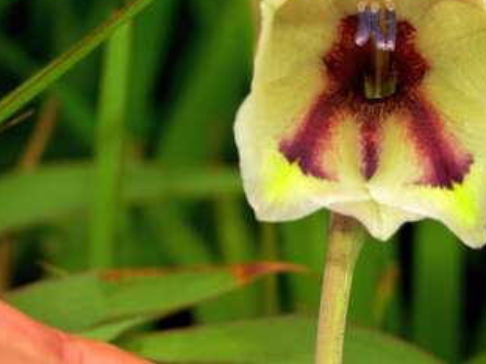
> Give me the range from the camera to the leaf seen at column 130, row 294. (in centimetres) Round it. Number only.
33
